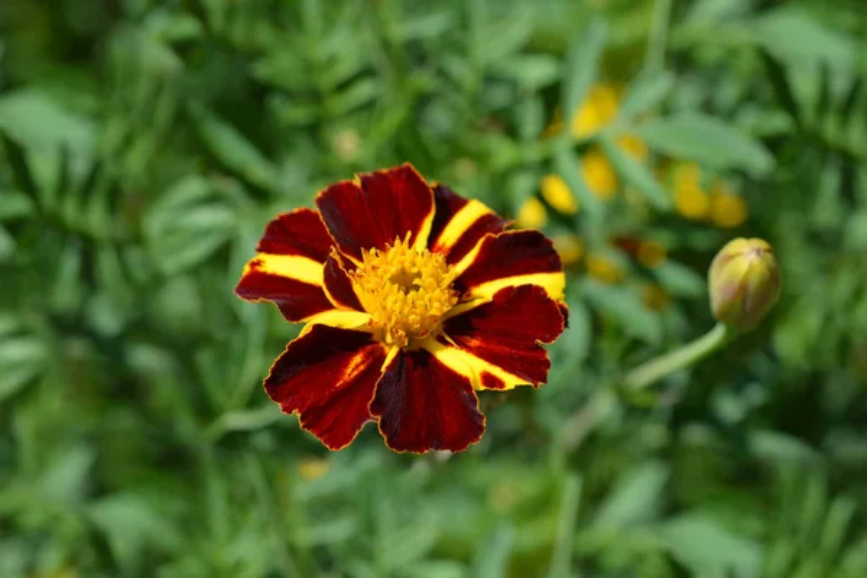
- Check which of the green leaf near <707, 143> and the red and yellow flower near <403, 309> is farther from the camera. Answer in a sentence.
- I'd go with the green leaf.
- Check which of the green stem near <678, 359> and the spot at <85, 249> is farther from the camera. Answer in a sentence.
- I'd go with the spot at <85, 249>.
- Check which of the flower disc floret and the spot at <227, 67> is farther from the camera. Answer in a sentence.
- I'd go with the spot at <227, 67>.
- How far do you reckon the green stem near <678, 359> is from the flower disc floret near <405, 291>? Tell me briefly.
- Somewhere around 4 centimetres.
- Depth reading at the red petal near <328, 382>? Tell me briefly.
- Around 19 centimetres.
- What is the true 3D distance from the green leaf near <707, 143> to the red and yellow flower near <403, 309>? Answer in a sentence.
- It's about 6 centimetres.
